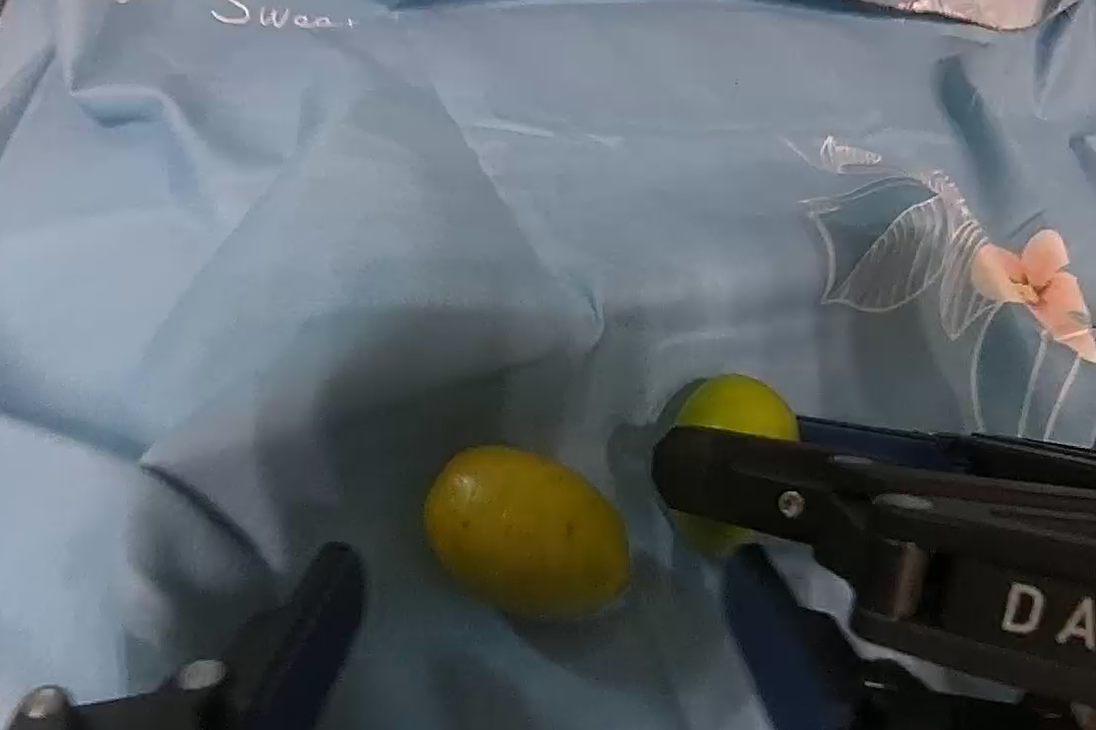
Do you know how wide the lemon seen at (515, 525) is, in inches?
1.3
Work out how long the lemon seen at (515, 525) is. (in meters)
0.045
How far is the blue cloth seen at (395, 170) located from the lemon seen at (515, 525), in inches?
4.2
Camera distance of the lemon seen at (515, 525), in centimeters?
11.5
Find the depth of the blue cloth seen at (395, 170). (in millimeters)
160
